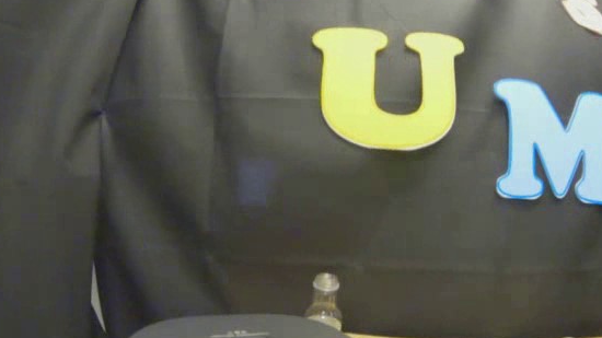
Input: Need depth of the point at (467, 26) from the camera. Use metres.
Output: Around 0.781 m
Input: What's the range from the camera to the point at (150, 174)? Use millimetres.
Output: Around 828 mm
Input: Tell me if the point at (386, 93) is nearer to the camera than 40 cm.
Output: No
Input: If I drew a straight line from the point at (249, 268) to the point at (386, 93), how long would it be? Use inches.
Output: Around 22.4 in
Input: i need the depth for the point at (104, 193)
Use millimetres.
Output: Around 832 mm
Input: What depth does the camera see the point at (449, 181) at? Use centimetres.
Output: Around 73.8 cm
